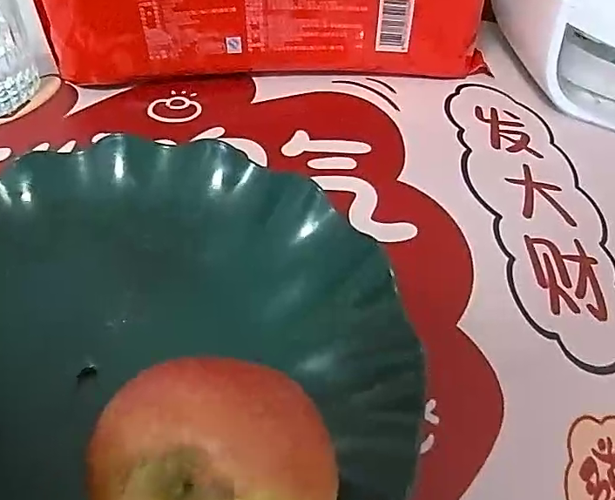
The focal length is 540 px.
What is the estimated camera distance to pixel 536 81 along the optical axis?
366mm

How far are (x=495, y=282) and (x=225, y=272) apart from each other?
0.124m

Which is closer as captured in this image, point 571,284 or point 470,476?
point 470,476

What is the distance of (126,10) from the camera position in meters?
0.285

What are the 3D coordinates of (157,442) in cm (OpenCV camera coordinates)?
(-3.5, 4.5, 11.6)

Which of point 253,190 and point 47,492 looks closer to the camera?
point 47,492

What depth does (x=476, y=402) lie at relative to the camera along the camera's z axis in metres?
0.197

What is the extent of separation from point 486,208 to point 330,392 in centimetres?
15.1

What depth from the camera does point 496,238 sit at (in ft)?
0.848

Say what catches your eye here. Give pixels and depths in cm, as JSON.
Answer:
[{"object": "dark green scalloped plate", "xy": [165, 265], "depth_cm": 21.6}, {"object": "red apple", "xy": [212, 473], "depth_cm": 11.1}]

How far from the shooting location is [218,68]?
32.8cm

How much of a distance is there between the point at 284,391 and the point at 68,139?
0.235 meters

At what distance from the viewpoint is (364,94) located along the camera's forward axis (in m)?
0.336

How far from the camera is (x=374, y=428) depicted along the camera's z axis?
16.1cm

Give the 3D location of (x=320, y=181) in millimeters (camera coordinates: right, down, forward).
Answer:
(7, -35, 273)

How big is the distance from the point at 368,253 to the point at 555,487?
0.380ft

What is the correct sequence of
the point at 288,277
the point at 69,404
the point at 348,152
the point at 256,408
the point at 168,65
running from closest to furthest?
1. the point at 256,408
2. the point at 69,404
3. the point at 288,277
4. the point at 348,152
5. the point at 168,65

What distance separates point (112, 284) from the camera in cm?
20.8
